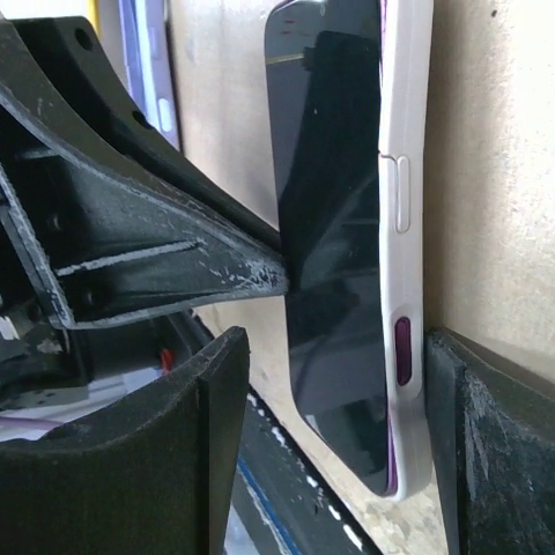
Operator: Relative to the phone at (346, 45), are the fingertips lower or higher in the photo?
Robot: lower
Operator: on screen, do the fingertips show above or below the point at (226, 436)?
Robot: above
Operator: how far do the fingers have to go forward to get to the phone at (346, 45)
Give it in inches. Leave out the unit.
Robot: 2
